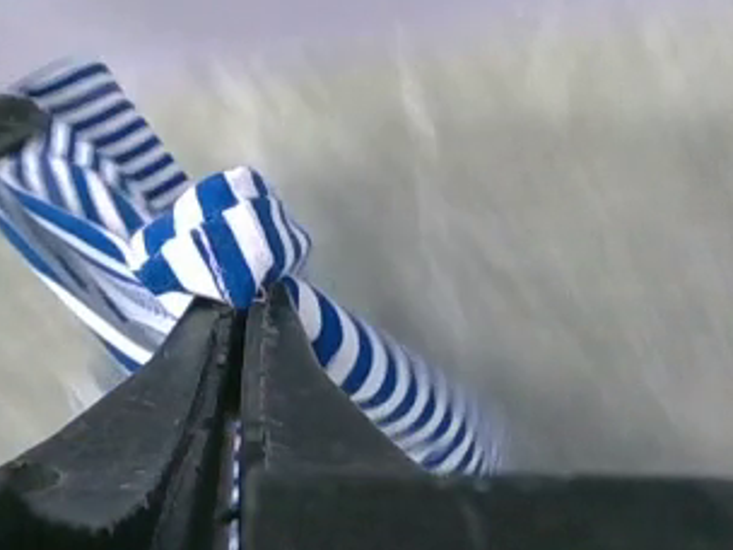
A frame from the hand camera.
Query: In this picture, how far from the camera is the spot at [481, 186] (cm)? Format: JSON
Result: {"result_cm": 54}
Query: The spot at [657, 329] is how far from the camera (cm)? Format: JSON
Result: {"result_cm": 48}
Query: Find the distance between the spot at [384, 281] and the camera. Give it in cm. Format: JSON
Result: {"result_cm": 54}
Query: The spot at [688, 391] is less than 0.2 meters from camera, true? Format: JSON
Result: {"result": false}
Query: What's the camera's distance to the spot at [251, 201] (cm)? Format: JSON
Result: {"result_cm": 15}
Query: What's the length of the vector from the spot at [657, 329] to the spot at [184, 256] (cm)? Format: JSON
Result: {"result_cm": 38}
